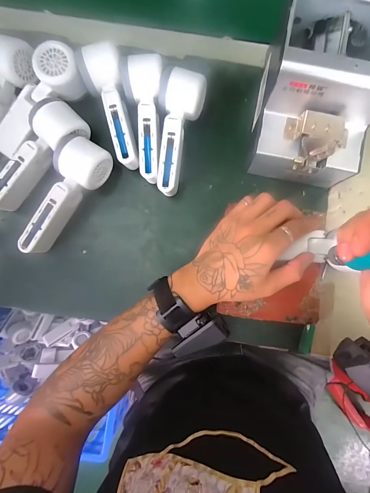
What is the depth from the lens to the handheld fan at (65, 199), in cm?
34.7
